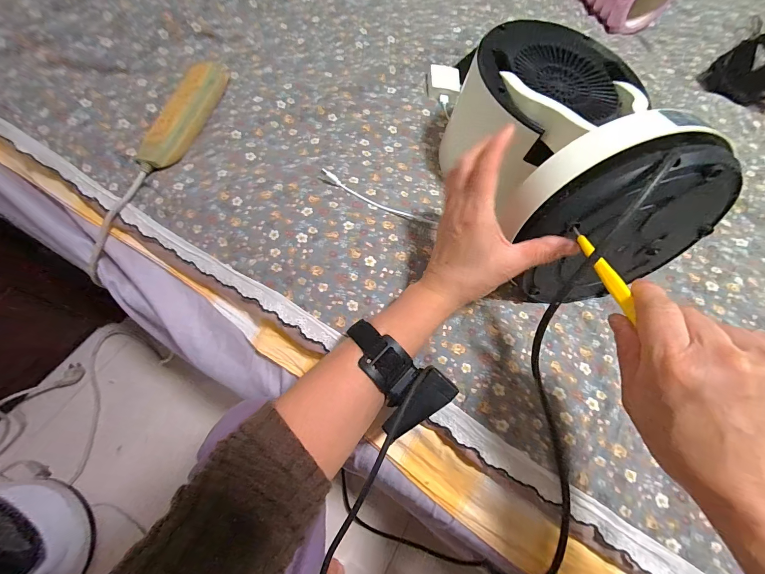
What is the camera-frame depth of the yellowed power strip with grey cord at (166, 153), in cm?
43.6
